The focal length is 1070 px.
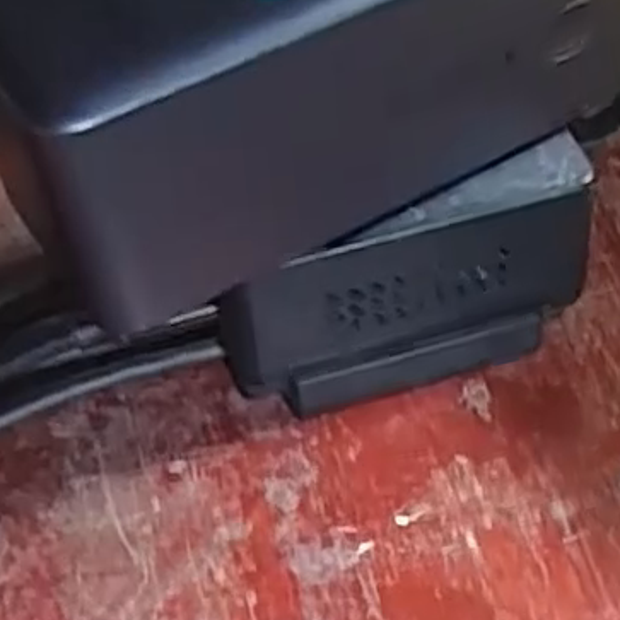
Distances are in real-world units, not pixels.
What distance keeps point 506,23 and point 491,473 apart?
0.090 m

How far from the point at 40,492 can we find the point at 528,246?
0.116 meters

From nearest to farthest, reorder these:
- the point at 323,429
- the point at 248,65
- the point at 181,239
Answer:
the point at 248,65 → the point at 181,239 → the point at 323,429

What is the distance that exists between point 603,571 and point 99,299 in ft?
0.359

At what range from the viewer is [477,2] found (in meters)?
0.182

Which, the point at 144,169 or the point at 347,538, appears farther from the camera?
the point at 347,538

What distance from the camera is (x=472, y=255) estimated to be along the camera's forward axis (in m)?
0.216

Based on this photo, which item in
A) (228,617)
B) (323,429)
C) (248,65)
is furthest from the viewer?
(323,429)

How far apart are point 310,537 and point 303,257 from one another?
0.192ft

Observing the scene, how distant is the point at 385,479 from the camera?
222 millimetres

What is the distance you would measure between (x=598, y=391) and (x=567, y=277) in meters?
0.027

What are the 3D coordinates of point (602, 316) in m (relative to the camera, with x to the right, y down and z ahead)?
(0.068, 0.002, 0.247)

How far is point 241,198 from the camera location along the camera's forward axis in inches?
7.14

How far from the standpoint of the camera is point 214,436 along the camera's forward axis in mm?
236

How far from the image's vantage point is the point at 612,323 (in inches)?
9.67

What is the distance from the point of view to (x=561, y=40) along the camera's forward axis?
199 millimetres

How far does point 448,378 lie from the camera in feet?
0.785

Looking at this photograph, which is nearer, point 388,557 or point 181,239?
point 181,239

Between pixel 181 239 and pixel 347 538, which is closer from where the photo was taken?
pixel 181 239

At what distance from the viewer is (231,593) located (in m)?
0.208

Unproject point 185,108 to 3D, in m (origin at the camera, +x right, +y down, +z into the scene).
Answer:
(-0.018, -0.029, 0.160)

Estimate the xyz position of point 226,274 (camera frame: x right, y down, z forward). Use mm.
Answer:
(-15, -6, 193)

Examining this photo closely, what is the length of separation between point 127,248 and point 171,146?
0.026 m
